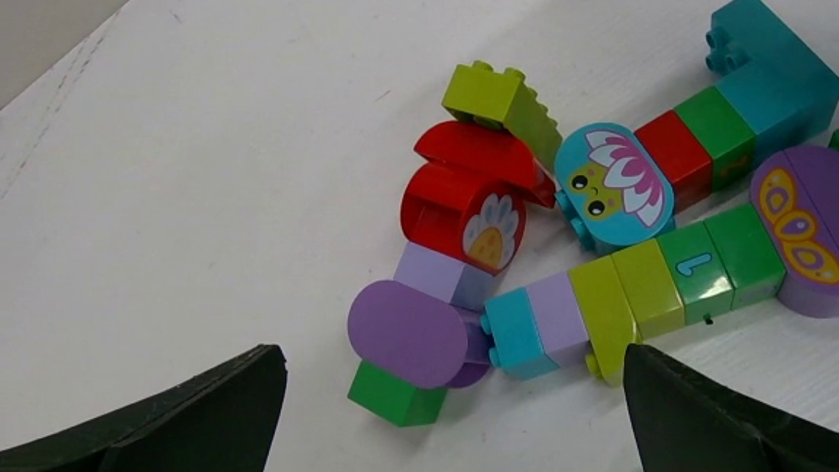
Operator: Give your best guess for how wide the yellow-green brick near (640, 265) is.
Robot: About 1.9 cm
Operator: Measure how far the green brick near (746, 249) and the yellow-green brick near (640, 265) are from each other.
Robot: About 3.9 cm
Operator: Check the length of the yellow-green brick near (640, 265).
Robot: About 3.8 cm
